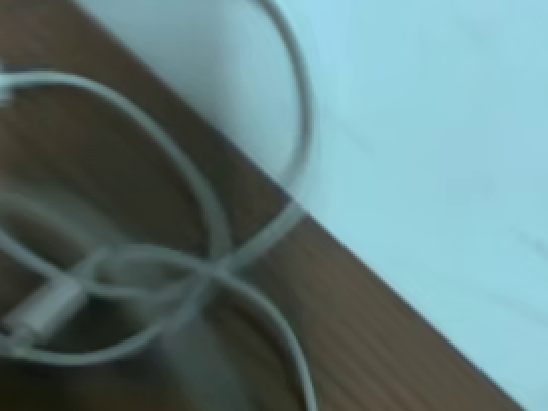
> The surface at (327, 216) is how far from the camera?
about 24.4 centimetres
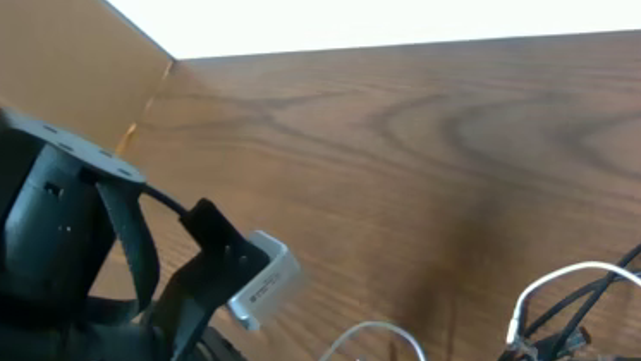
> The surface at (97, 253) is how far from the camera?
about 22.6 centimetres
